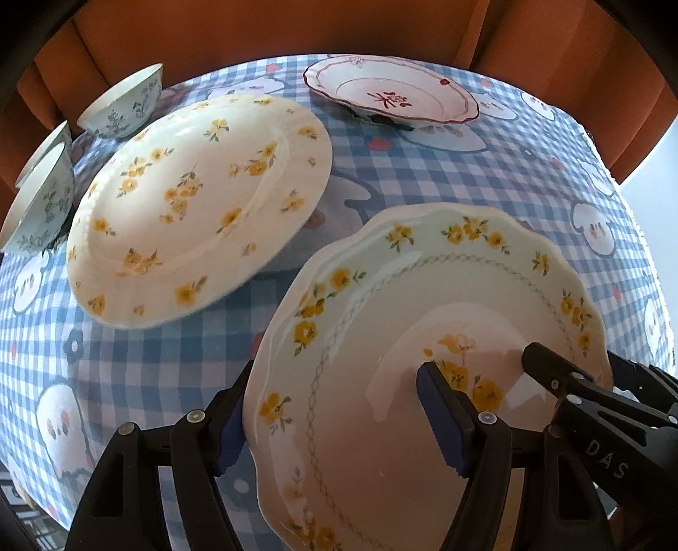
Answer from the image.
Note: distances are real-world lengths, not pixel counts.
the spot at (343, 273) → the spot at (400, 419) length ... 75 mm
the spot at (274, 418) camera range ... 90 mm
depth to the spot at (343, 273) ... 114 mm
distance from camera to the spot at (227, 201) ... 150 mm
